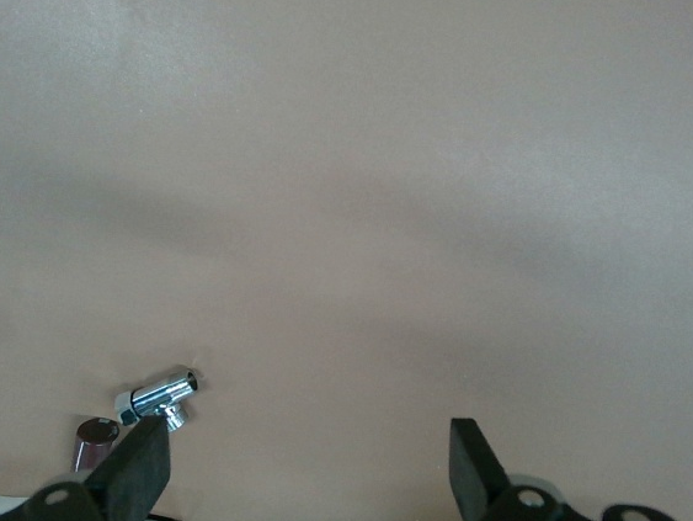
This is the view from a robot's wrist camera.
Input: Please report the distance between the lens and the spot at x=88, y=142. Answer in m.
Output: The picture puts the spot at x=88, y=142 at a depth of 0.309 m.
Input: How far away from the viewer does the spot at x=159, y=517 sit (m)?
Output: The spot at x=159, y=517 sits 0.392 m from the camera.
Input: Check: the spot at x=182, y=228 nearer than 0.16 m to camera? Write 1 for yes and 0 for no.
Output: 0
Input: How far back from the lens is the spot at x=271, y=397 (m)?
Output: The distance from the camera to the spot at x=271, y=397 is 0.368 m.
